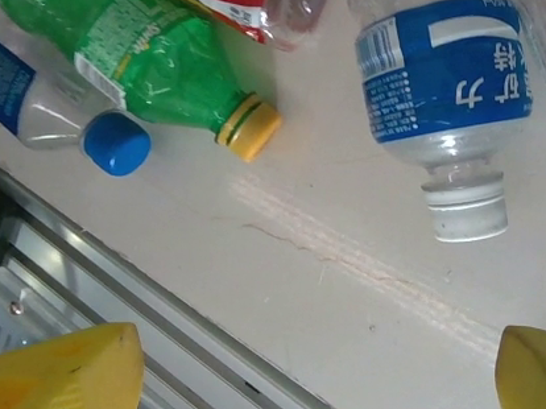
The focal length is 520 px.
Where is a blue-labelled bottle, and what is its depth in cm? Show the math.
Position in the image: (439, 52)
Edges: (358, 53), (519, 25)
Apparent size = sqrt((519 - 358)^2 + (53 - 25)^2) = 163 px
Real size: about 5.9 cm
Depth = focal length * real size / apparent size = 520 * 5.9 / 163 = 18.8 cm
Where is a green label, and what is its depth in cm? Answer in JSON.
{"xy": [144, 12], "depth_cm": 23.8}
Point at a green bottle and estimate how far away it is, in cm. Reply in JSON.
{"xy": [137, 45], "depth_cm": 23.5}
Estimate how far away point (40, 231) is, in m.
0.351
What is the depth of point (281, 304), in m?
0.284
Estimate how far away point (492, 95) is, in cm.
18.0
